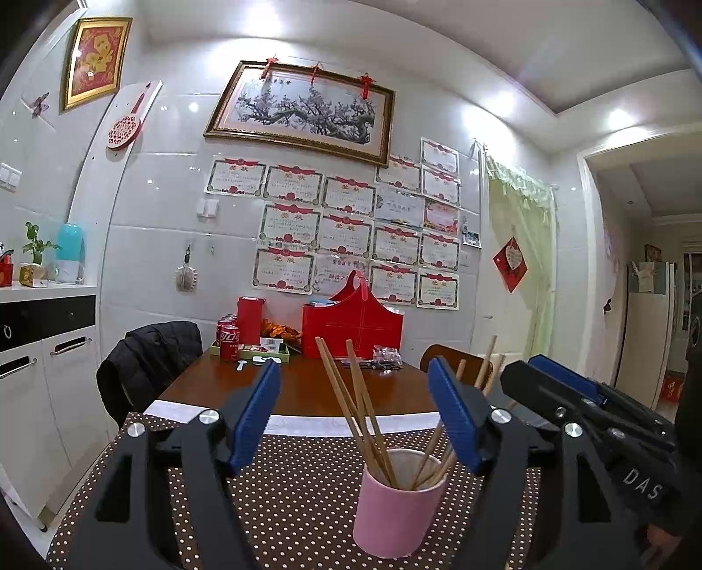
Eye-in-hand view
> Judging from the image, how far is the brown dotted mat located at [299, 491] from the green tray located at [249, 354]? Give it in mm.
Roughly 674 millimeters
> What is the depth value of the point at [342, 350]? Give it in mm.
Roughly 1085 millimeters
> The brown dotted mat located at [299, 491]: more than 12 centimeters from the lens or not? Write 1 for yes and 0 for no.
1
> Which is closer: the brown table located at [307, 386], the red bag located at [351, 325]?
The brown table
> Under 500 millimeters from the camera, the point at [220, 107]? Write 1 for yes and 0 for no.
0
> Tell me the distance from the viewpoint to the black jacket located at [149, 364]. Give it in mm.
Roughly 565 millimeters
